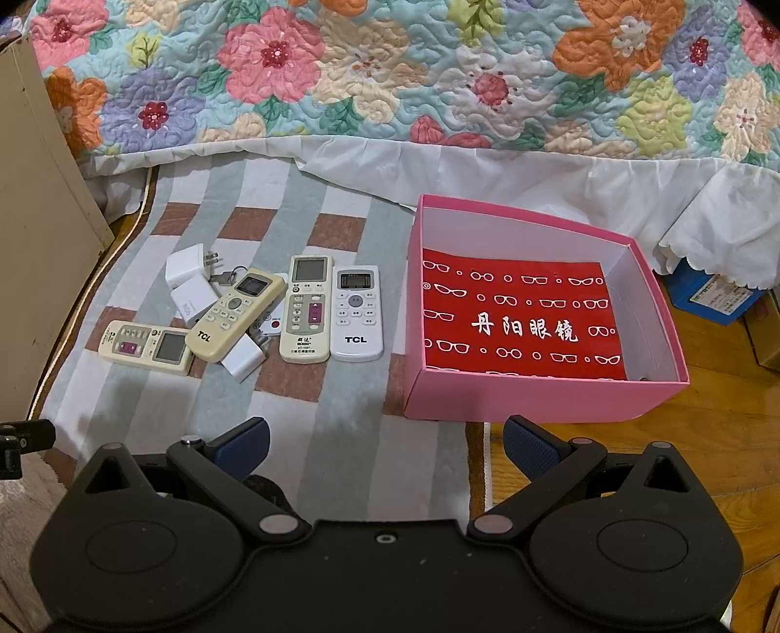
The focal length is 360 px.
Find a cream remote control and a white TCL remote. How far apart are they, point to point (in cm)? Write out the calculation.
Cream remote control: pixel (304, 341), depth ≈ 37.1 cm
White TCL remote: pixel (356, 332), depth ≈ 38.3 cm
Offset across the image ≈ 5.3 cm
Depth offset = 38.3 - 37.1 = 1.2 cm
Distance = √(offset across the image² + depth offset²) = √(5.3² + 1.2²) = 5.4 cm
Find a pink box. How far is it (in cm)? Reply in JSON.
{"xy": [448, 225], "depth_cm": 38.9}
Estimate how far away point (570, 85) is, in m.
0.28
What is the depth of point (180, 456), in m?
0.08
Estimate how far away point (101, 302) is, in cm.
39.7
